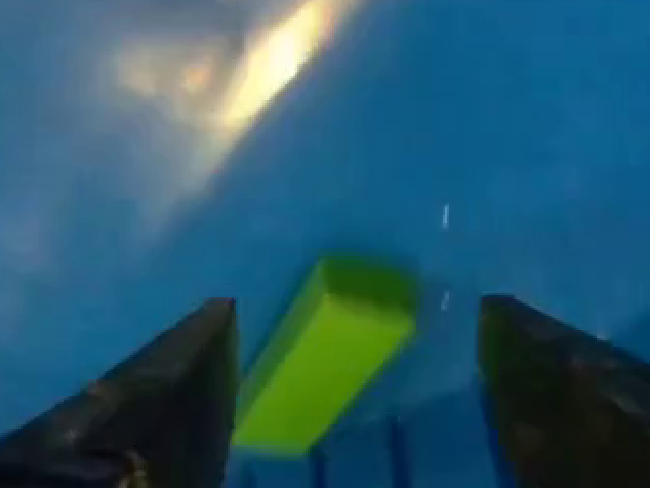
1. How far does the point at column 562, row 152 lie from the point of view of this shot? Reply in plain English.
The estimated depth of the point at column 562, row 152 from the camera is 5.8 in.
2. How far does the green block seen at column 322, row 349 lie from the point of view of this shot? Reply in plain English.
The estimated depth of the green block seen at column 322, row 349 from the camera is 6.7 in.
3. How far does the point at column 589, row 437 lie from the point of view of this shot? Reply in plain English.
The estimated depth of the point at column 589, row 437 from the camera is 2.9 in.
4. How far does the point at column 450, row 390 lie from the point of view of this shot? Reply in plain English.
The estimated depth of the point at column 450, row 390 from the camera is 8.3 in.
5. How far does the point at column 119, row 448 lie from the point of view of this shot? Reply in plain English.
The estimated depth of the point at column 119, row 448 from the camera is 2.4 in.
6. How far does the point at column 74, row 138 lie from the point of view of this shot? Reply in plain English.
The estimated depth of the point at column 74, row 138 from the camera is 5.5 in.
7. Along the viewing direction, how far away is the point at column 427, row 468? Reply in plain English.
The distance between the lens and the point at column 427, row 468 is 8.0 in.
